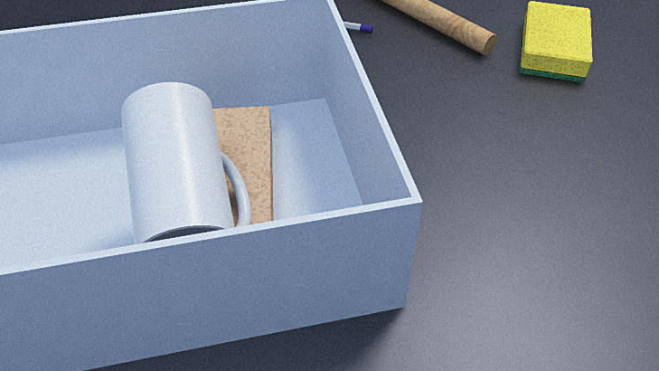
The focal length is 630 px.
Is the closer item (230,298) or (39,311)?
(39,311)

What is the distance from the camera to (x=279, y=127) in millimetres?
620

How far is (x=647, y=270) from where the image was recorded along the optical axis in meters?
0.509

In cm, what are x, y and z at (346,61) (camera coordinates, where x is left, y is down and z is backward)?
(-1.4, -10.3, -52.2)

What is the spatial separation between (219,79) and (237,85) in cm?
1.9

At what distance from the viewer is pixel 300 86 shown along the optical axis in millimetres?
633

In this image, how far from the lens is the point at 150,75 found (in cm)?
58.4

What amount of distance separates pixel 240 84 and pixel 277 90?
3.7cm

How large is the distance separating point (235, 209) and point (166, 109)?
0.102 m

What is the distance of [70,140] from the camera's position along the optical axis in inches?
23.85

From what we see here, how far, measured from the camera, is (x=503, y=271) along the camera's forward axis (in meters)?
0.508

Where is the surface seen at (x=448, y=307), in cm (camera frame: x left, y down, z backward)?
(-9.1, 9.3, -48.4)

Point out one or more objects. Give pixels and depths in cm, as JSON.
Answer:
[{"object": "mug", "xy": [177, 165], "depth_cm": 41.3}, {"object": "sponge", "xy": [556, 42], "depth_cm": 67.6}]

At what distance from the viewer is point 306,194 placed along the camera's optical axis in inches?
22.03

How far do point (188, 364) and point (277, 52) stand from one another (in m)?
0.297

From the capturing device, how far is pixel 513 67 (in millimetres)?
693
